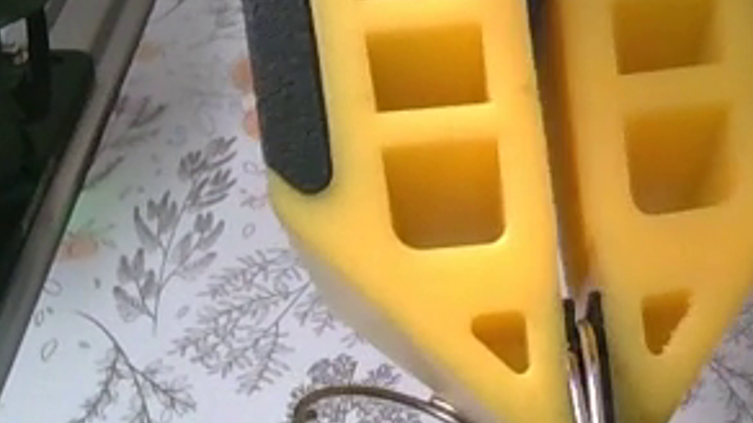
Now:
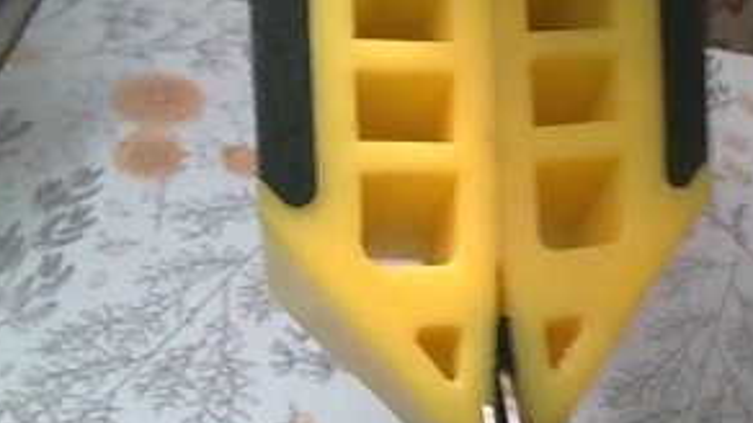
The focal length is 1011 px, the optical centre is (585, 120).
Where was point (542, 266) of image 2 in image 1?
moved
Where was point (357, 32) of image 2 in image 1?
moved
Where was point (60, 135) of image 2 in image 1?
[192, 113]
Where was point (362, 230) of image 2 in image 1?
moved
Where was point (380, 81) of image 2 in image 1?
moved
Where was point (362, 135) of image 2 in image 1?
moved
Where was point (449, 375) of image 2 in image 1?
moved
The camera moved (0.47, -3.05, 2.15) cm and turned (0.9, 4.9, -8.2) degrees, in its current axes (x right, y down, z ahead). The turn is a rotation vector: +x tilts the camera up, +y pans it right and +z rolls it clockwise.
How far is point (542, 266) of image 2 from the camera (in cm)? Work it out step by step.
Same point in image 1: it moved, so can't triangulate
Depth ~ 11.1 cm
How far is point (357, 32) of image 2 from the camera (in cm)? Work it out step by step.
Same point in image 1: it moved, so can't triangulate
Depth ~ 11.1 cm
